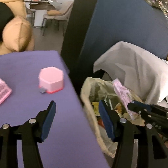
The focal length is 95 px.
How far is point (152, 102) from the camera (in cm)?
23.4
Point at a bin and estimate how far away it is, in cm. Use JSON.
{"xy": [85, 92], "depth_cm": 26.6}
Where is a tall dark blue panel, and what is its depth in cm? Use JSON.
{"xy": [116, 19], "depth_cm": 31.5}
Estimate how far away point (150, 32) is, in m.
0.381
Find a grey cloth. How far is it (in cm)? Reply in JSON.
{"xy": [136, 67], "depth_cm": 30.1}
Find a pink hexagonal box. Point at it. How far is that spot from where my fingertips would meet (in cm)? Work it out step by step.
Where the fingertips would meet: pixel (76, 104), depth ≈ 13.1 cm
Pink hexagonal box: pixel (51, 79), depth ≈ 21.5 cm
Forward = object depth − fingertip depth = 21.5 − 13.1 = 8.4 cm
Right of the fingertips ≈ -5.9 cm
Down from the fingertips ≈ -3.4 cm
Total distance = √(forward² + right² + down²) = √(8.4² + (-5.9)² + (-3.4)²) = 10.8 cm
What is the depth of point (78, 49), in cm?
44.1
